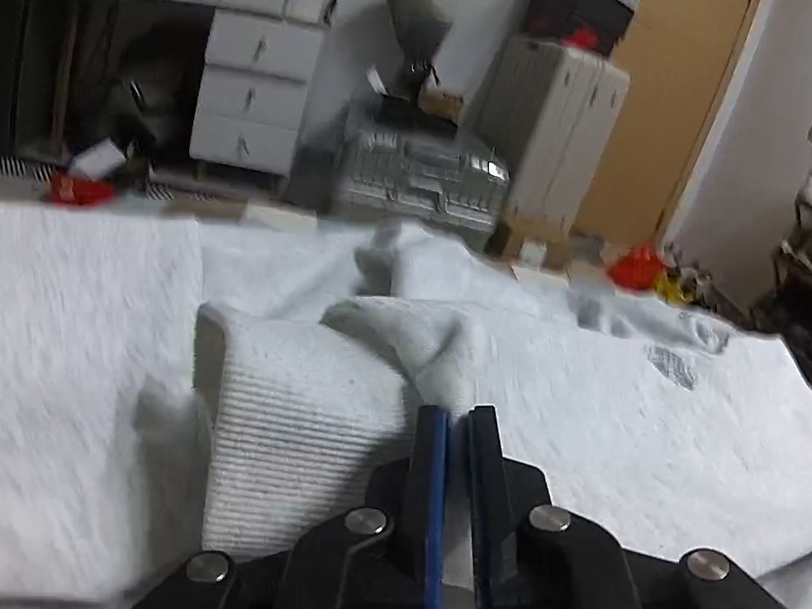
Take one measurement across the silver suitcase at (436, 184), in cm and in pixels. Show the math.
Physical span: about 37.0 cm
Endpoints: (339, 160), (503, 201)
Apparent span = sqrt((503 - 339)^2 + (201 - 160)^2) = 169 px
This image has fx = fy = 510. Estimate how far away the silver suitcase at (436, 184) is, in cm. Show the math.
Distance = focal length * physical span / apparent span = 510 * 37.0 / 169 = 111.7 cm
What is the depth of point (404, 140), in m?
1.05
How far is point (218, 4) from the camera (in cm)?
91.3
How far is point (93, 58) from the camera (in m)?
1.08
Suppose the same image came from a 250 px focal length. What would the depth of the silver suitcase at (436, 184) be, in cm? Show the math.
Distance = focal length * physical span / apparent span = 250 * 37.0 / 169 = 54.7 cm
